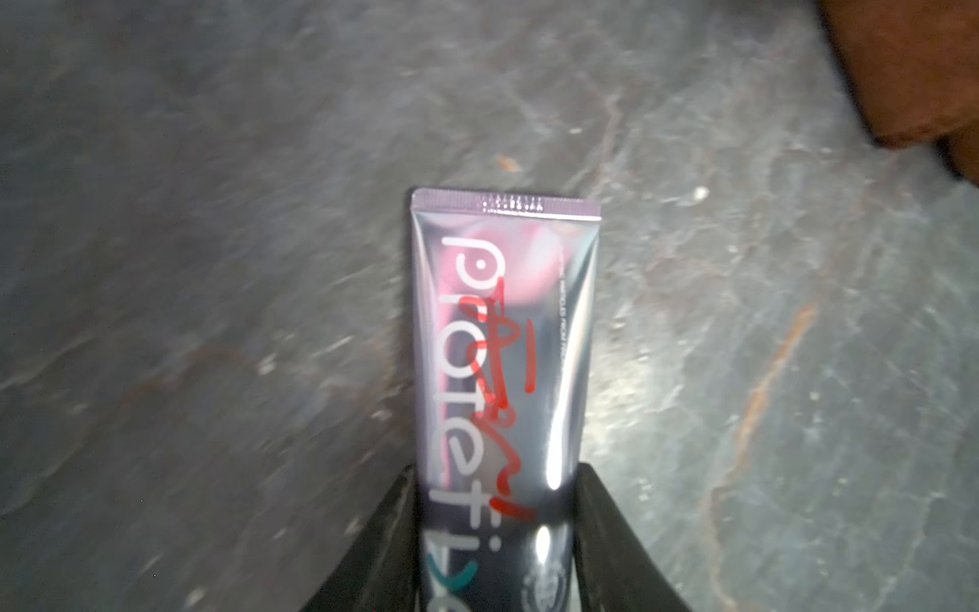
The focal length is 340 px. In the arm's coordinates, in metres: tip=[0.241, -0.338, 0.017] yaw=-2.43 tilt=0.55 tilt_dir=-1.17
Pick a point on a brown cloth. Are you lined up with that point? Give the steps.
Brown cloth: pixel (892, 39)
Going straight down, the gripper lands at: (492, 492)
Gap right in the image ≈ 0.134 m
Gap up in the image ≈ 0.130 m
Image right, in the arm's axes = (cos(yaw), sin(yaw)) = (cos(-2.43), sin(-2.43)) = (-0.757, -0.653)
Image up, in the arm's axes = (-sin(yaw), cos(yaw)) = (0.653, -0.757)
Move = gap right · image right + gap up · image up = 0.134 · (-0.757, -0.653) + 0.130 · (0.653, -0.757) = (-0.017, -0.186) m
New position = tip + move = (0.241, -0.338) + (-0.017, -0.186) = (0.224, -0.524) m
Distance to move = √((-0.017)² + (-0.186)²) = 0.187 m
Lined up (within 0.02 m)? 0.187 ≥ 0.02, so no
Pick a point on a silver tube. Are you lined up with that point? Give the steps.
Silver tube: pixel (505, 251)
Going straight down, the gripper lands at: (492, 492)
Gap right in the image ≈ 0.004 m
Gap up in the image ≈ 0.063 m
Image right, in the arm's axes = (cos(yaw), sin(yaw)) = (cos(-2.43), sin(-2.43)) = (-0.757, -0.653)
Image up, in the arm's axes = (-sin(yaw), cos(yaw)) = (0.653, -0.757)
Move = gap right · image right + gap up · image up = 0.004 · (-0.757, -0.653) + 0.063 · (0.653, -0.757) = (0.038, -0.050) m
New position = tip + move = (0.241, -0.338) + (0.038, -0.050) = (0.279, -0.388) m
Distance to move = √(0.038² + (-0.050)²) = 0.063 m
Lined up (within 0.02 m)? 0.063 ≥ 0.02, so no
